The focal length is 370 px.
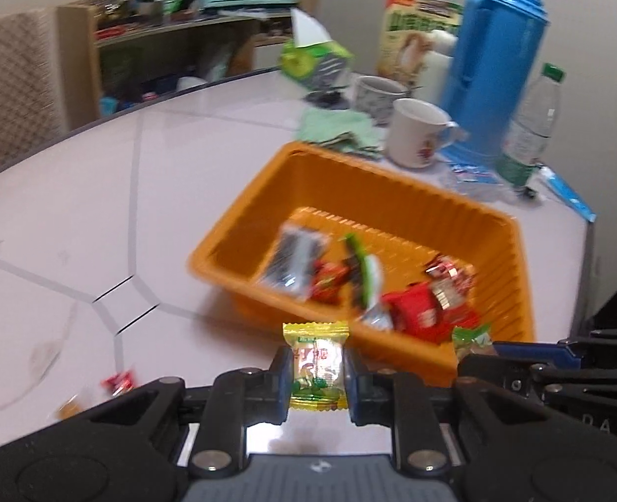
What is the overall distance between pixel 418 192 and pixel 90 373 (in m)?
0.359

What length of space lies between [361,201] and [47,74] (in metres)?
1.023

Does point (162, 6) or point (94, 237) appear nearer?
point (94, 237)

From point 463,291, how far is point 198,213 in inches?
11.66

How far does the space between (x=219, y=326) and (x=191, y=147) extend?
0.975ft

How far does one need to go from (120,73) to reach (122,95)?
0.124m

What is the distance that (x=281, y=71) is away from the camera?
0.766 meters

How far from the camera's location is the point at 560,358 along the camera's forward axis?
15.0 centimetres

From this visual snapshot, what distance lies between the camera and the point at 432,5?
0.576 m

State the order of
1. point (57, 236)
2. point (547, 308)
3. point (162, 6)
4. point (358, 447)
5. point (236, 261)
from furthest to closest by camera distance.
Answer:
point (162, 6), point (547, 308), point (57, 236), point (236, 261), point (358, 447)

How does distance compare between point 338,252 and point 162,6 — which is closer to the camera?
point 338,252

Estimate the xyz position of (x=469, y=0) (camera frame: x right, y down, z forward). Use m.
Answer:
(0.224, -0.359, 0.397)

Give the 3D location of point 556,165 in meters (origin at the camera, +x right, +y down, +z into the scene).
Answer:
(0.789, -0.282, 0.963)

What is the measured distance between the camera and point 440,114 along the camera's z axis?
0.503 meters

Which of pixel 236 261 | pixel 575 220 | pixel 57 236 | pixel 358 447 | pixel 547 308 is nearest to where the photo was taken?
pixel 358 447

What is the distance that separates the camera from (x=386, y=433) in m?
0.254

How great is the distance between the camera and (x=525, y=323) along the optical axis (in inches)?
10.28

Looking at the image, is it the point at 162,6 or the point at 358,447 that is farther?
the point at 162,6

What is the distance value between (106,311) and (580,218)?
736mm

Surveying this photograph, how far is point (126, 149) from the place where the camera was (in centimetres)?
47.2

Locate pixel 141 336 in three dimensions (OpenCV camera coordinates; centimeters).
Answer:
(-14.0, 7.1, 28.1)

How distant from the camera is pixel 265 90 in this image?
677 mm

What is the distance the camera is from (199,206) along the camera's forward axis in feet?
1.328
